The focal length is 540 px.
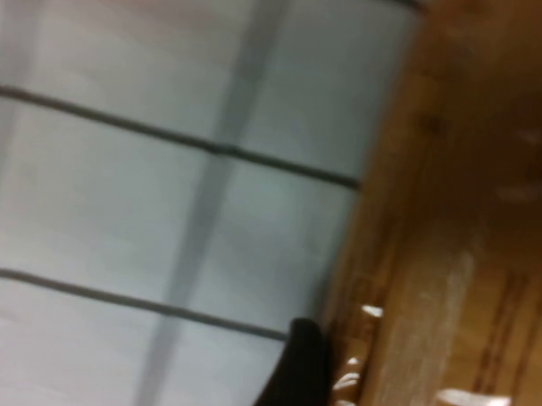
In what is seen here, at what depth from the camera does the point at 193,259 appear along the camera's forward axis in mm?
127

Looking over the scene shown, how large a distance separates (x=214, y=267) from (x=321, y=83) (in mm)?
49

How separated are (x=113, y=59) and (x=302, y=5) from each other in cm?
4.3

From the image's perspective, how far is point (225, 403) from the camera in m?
0.133

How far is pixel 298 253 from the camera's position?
0.419ft

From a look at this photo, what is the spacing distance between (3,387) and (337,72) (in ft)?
0.358

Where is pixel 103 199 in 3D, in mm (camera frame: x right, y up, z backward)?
(-39, 1, -125)

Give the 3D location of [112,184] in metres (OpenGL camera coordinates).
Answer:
(-0.036, 0.004, -0.125)

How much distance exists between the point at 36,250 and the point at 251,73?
6.4 cm

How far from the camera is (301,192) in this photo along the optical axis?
0.412 feet

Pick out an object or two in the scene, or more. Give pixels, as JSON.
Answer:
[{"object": "brown packet", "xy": [454, 260]}]

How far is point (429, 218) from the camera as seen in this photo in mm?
112

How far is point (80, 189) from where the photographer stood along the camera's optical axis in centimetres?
12.5

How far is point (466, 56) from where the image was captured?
113 millimetres

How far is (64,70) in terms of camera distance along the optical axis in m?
0.122
